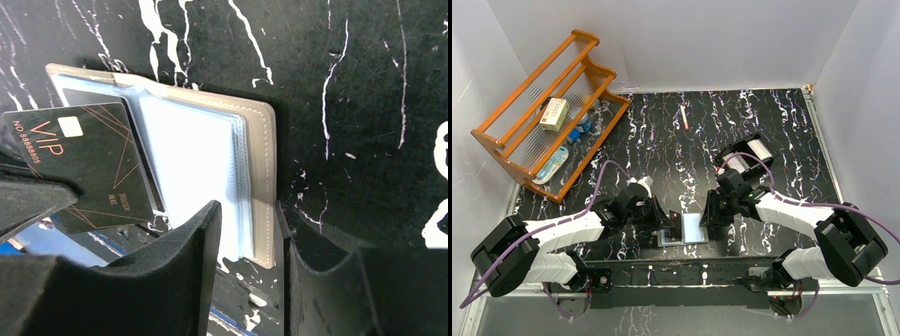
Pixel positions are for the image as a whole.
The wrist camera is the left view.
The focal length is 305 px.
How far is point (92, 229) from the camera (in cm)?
19.4
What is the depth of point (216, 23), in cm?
12.2
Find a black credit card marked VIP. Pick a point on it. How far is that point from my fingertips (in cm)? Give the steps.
Where the fingertips would meet: pixel (245, 207), depth ≈ 14.9 cm
Black credit card marked VIP: pixel (91, 161), depth ≈ 16.8 cm
Forward = object depth - fingertip depth = 16.8 - 14.9 = 1.9 cm
Right of the fingertips ≈ -8.7 cm
Down from the fingertips ≈ -2.3 cm
Total distance = √(forward² + right² + down²) = √(1.9² + (-8.7)² + (-2.3)²) = 9.2 cm
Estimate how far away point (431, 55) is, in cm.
9.0
